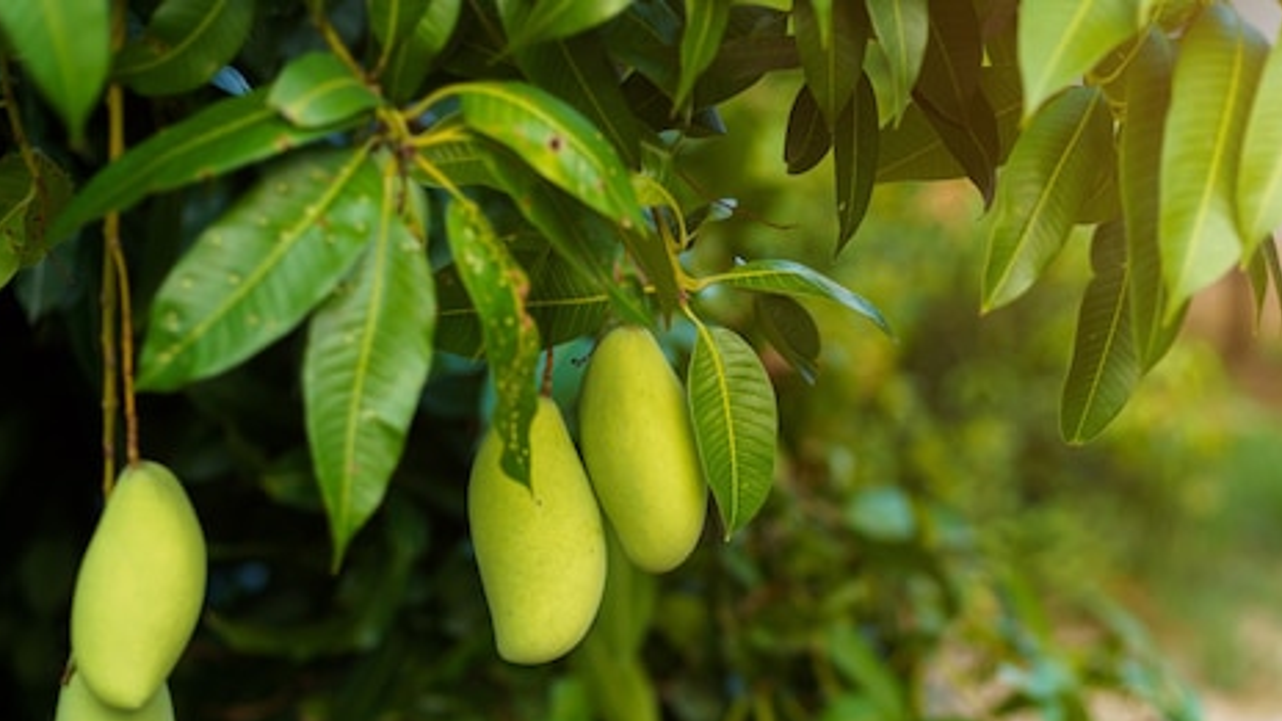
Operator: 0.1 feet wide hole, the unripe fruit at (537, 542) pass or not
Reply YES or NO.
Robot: NO
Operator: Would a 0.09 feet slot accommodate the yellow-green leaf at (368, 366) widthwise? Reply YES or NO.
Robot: NO
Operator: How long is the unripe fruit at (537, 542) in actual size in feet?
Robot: The length of the unripe fruit at (537, 542) is about 0.4 feet.
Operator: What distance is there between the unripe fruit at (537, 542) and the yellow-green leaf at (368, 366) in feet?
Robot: The estimated distance from the yellow-green leaf at (368, 366) to the unripe fruit at (537, 542) is 0.6 feet.
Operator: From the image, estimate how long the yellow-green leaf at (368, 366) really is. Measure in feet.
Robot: A ruler laid along the yellow-green leaf at (368, 366) would read about 0.6 feet.
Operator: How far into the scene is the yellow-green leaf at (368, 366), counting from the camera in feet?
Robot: Seen from the camera, the yellow-green leaf at (368, 366) lies at a depth of 3.8 feet.
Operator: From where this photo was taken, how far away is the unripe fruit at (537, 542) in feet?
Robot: The camera is separated from the unripe fruit at (537, 542) by 4.2 feet.
